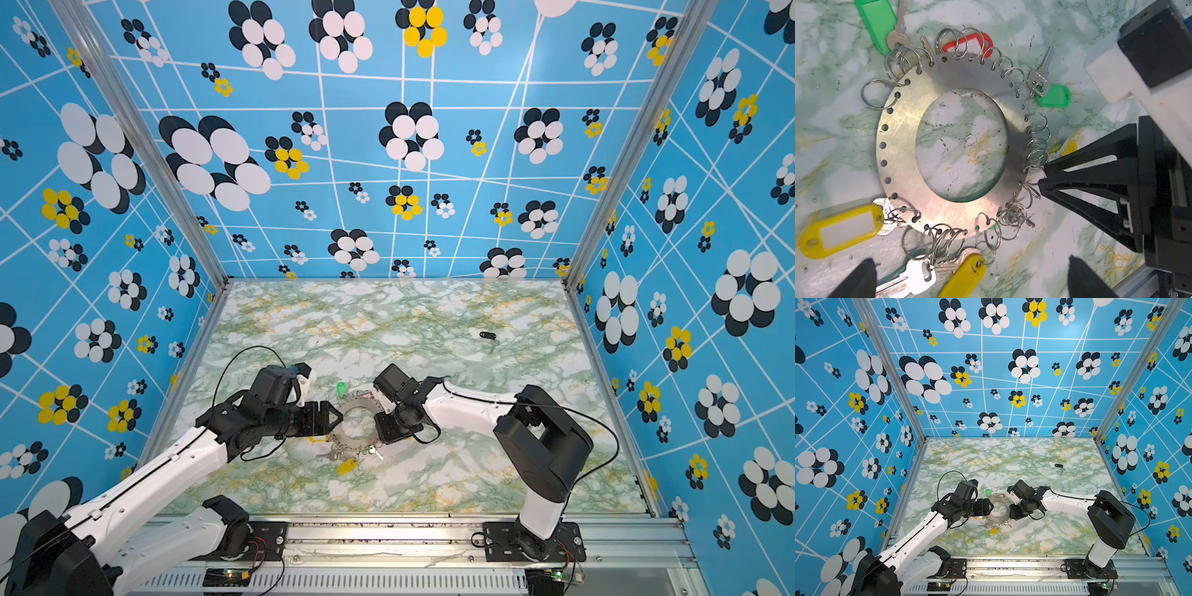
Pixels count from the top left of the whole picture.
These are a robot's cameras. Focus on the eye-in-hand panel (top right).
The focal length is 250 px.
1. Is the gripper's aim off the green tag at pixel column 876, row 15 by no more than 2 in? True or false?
False.
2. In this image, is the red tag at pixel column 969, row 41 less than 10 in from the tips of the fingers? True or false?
True.
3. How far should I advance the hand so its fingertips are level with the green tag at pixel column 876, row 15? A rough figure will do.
Looks like 12 cm.
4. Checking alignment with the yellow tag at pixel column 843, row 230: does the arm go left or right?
The yellow tag at pixel column 843, row 230? left.
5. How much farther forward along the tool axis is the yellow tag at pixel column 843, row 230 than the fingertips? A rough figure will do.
Estimated 5 cm.
